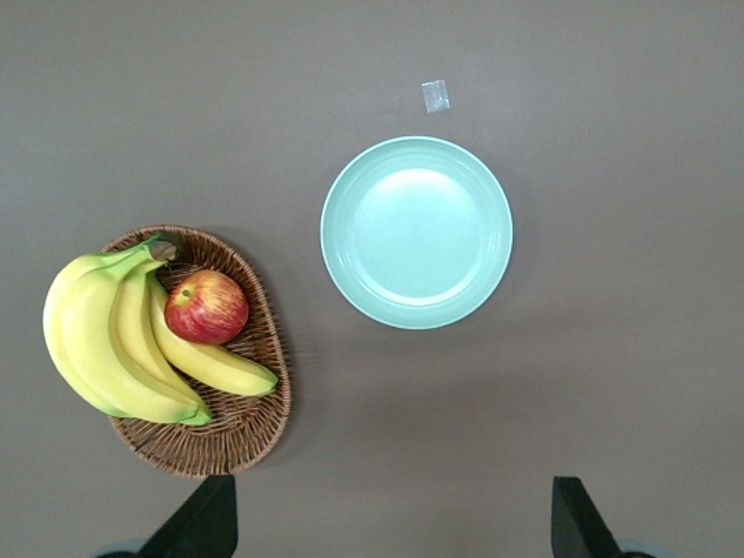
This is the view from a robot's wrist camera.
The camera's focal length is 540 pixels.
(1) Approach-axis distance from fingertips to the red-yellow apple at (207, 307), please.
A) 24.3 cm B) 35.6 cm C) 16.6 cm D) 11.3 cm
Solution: B
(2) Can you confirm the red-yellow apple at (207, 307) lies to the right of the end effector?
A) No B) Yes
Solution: A
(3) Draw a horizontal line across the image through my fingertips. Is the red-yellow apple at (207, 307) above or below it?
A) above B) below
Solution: A
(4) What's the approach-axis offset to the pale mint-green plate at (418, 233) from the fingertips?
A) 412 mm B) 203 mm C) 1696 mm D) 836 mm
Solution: A
